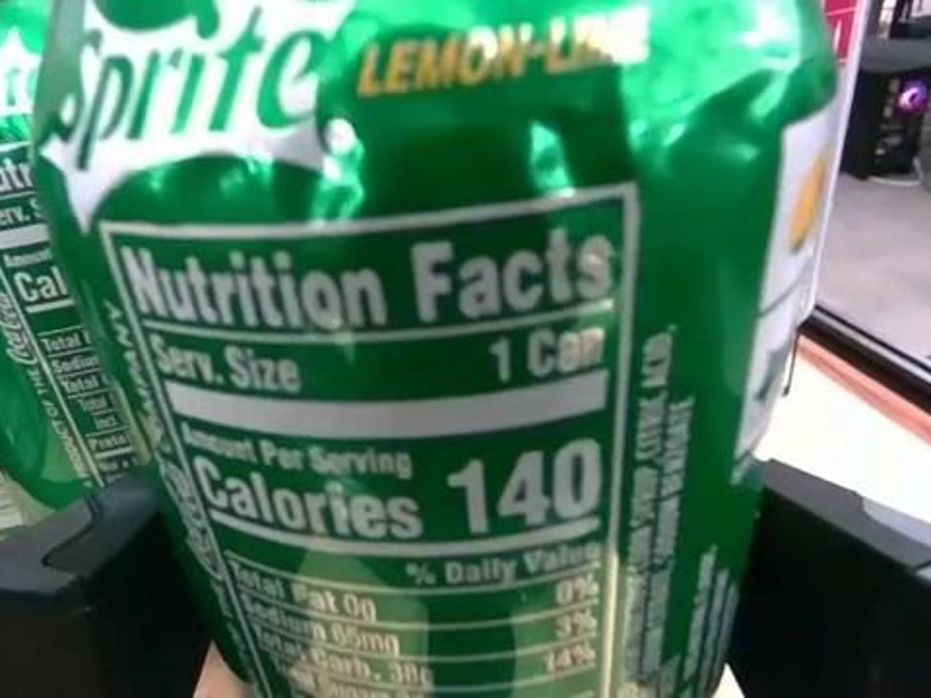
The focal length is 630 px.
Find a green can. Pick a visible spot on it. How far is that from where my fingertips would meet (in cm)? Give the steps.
Where the fingertips would meet: at (467, 451), depth: about 10.9 cm
Green can: at (429, 330), depth: about 4.7 cm
Ahead = object depth - fingertip depth = 4.7 - 10.9 = -6.2 cm
Right of the fingertips: about -0.9 cm
Down from the fingertips: about -1.9 cm
Total distance = sqrt(ahead^2 + right^2 + down^2) = sqrt((-6.2)^2 + (-0.9)^2 + (-1.9)^2) = 6.5 cm
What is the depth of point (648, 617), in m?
0.06
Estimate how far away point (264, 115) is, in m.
0.04
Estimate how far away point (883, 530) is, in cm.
6.7
